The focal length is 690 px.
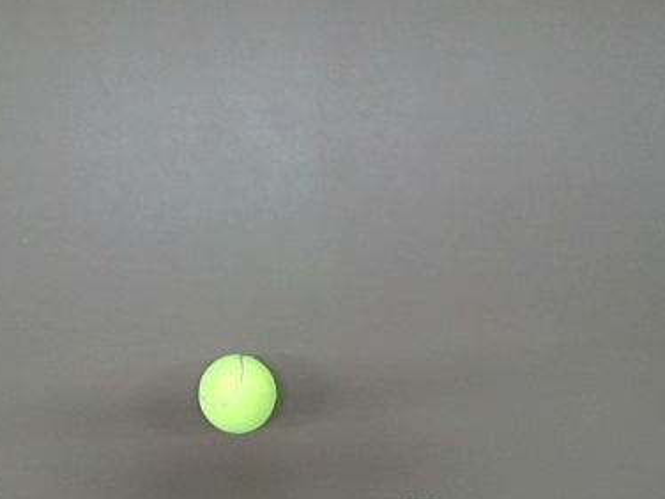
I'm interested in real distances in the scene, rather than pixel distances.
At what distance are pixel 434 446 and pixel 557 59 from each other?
1.114 feet

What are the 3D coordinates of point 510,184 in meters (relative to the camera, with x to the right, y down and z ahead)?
(0.145, -0.053, 0.591)

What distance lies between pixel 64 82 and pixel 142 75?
0.217ft

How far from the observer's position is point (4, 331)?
1.791 ft

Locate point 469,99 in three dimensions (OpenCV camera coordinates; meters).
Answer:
(0.112, -0.124, 0.588)

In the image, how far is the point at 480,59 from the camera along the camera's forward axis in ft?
1.931

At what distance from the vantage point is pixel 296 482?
1.901ft

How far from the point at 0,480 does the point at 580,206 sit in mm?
539

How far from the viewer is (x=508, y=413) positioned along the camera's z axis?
59.5 cm

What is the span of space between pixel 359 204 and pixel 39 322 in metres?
0.285

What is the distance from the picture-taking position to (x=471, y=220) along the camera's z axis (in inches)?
23.02

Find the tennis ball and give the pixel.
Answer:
(236, 395)

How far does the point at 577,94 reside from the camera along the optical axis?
1.951ft

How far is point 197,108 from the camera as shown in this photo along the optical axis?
1.852 ft

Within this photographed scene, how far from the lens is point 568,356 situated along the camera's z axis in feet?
1.959
